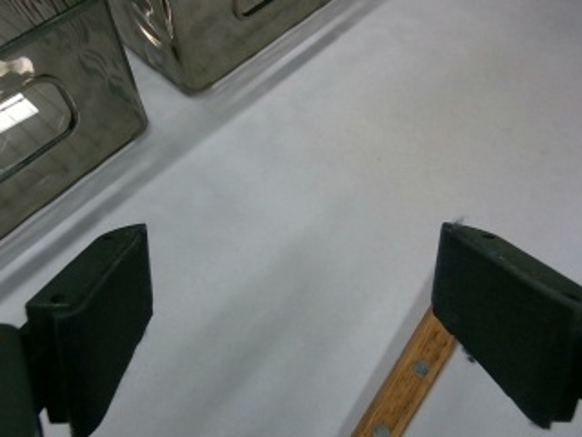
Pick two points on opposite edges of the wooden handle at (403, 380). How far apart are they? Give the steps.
Actual size ≈ 1.5 cm
Endpoints: (391, 373), (427, 394)
Apparent size = √((427 - 391)² + (394 - 373)²) = 42 px
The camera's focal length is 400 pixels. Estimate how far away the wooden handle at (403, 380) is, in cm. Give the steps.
Distance from the camera = focal length × actual size / apparent size = 400 × 1.5 / 42 = 14.3 cm
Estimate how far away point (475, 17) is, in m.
0.253
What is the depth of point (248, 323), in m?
0.164
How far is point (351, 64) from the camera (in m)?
0.233
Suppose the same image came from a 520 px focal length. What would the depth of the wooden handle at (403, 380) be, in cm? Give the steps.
Distance from the camera = focal length × actual size / apparent size = 520 × 1.5 / 42 = 18.6 cm
